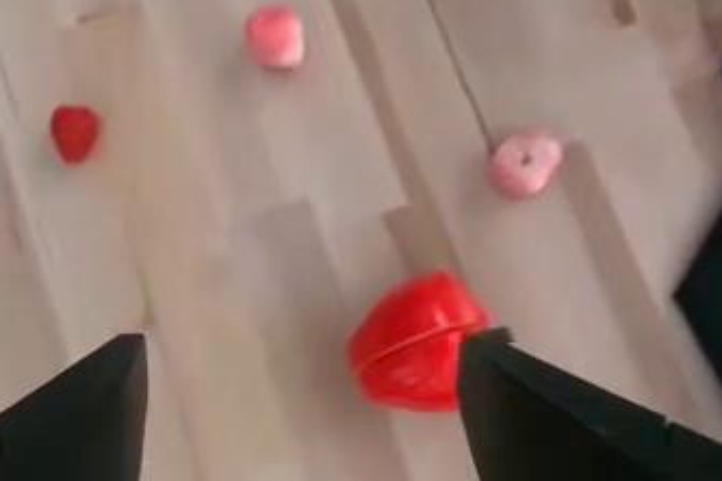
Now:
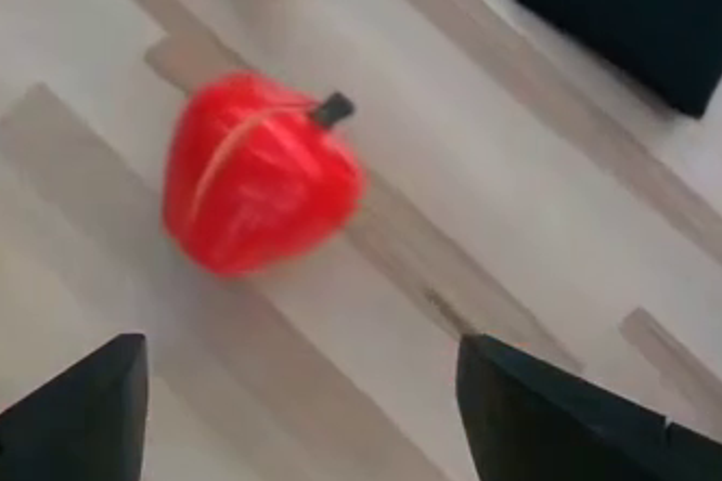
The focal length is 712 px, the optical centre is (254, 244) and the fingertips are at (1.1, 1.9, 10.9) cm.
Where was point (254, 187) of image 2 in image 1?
[422, 366]
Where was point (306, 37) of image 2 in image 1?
[503, 251]
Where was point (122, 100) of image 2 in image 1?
[354, 235]
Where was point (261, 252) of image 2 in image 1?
[404, 400]
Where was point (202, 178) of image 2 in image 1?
[392, 346]
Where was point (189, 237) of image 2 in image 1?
[363, 369]
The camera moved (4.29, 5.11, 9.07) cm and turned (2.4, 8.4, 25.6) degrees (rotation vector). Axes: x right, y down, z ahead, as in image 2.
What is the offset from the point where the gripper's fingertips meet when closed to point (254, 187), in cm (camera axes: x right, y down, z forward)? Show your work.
In image 1: (422, 366)
Lens distortion: small
With the camera's turn undone = (422, 366) rotated by (-2.4, -8.4, -25.6) degrees = (360, 332)
Disparity in y = 332 - 187 = 145 px
Pixels from centre = 332 - 244 = 88 px
Depth = (focal length × move down - pixels from centre × move ahead) / disparity = (712 × 5.11 - 88 × 9.07) / 145 = (3638.32 - 798.16) / 145 = 2840.16 / 145 = 19.6 cm
Right of the camera = (x - centre x) × depth / focal length = (254 - 254) × 19.6 / 712 = 0.0 cm
Down from the camera = (y - centre y) × depth / focal length = (187 - 244) × 19.6 / 712 = -1.6 cm
From the fingertips = (right, down, depth) - fingertips = (0.0, -1.6, 19.6) - (1.1, 1.9, 10.9) = (-1.1, -3.5, 8.7) cm
Is that point where the fingertips would close? no
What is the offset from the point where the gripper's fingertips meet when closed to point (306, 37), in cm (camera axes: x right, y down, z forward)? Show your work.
In image 1: (503, 251)
Lens distortion: small
With the camera's turn undone = (503, 251) rotated by (-2.4, -8.4, -25.6) degrees = (380, 197)
Disparity in y = 197 - 37 = 160 px
Pixels from centre = 197 - 244 = -47 px
Depth = (focal length × move down - pixels from centre × move ahead) / disparity = (712 × 5.11 - (-47) × 9.07) / 160 = (3638.32 - (-426.29)) / 160 = 4064.61 / 160 = 25.4 cm
Right of the camera = (x - centre x) × depth / focal length = (306 - 254) × 25.4 / 712 = 1.9 cm
Down from the camera = (y - centre y) × depth / focal length = (37 - 244) × 25.4 / 712 = -7.4 cm
From the fingertips = (right, down, depth) - fingertips = (1.9, -7.4, 25.4) - (1.1, 1.9, 10.9) = (0.8, -9.3, 14.5) cm
Is that point where the fingertips would close? no
